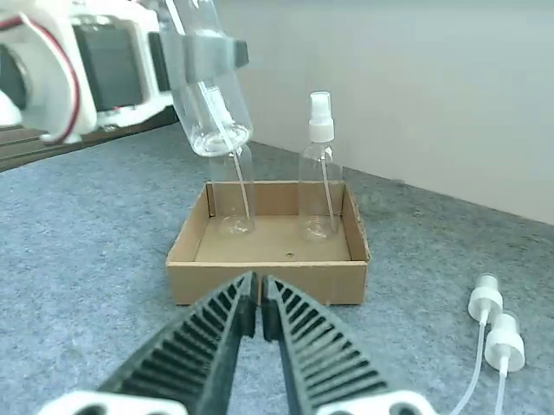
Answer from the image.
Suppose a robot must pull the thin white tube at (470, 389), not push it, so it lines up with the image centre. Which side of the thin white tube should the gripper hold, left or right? left
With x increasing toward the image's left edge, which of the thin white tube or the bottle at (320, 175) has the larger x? the bottle
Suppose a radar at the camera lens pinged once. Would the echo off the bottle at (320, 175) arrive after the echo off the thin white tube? yes
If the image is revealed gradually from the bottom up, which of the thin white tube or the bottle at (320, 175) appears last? the bottle
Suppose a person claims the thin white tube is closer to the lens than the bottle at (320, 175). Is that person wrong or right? right
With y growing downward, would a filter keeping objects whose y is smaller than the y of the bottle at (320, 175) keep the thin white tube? no
